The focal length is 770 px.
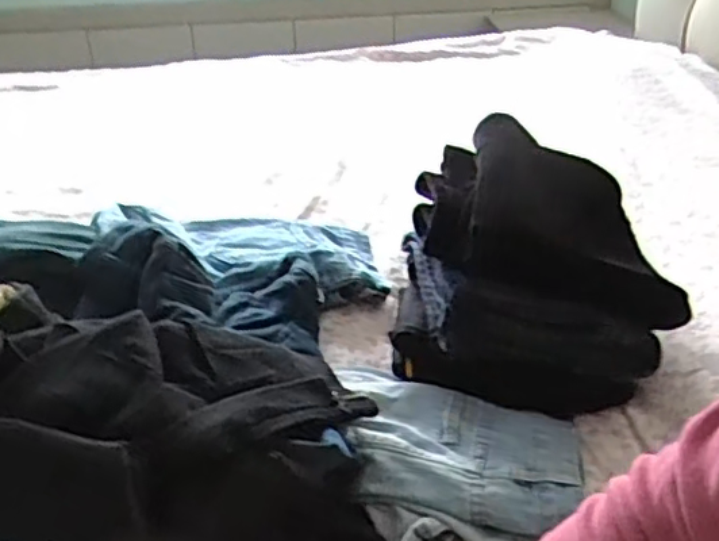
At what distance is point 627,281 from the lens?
71.1 centimetres

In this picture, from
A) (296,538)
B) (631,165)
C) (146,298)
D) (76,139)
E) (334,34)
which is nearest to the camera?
(296,538)

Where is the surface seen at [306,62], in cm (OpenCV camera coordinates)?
(-12.0, -46.8, 173.9)

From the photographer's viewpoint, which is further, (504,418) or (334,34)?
(334,34)

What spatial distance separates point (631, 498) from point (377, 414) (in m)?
0.433

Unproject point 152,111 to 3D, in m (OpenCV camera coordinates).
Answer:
(-0.500, -0.382, 1.856)

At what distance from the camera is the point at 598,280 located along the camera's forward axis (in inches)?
27.84

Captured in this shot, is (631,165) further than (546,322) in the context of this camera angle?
Yes

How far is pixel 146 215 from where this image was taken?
3.393 ft

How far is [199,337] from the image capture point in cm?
67.0

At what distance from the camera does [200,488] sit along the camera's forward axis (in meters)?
0.556

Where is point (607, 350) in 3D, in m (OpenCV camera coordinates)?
(0.235, 0.076, 0.730)

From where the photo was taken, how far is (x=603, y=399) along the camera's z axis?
78.4cm

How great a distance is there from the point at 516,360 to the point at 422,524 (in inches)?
8.02

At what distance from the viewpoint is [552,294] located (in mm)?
705

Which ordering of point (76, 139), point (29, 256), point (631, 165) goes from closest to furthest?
point (29, 256) < point (631, 165) < point (76, 139)

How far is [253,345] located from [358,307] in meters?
0.276

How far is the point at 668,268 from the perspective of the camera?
2.955ft

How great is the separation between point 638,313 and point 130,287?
0.502 m

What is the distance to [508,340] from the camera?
744 mm

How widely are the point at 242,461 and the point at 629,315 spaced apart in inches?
14.83

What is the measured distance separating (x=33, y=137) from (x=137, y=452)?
1.458 meters
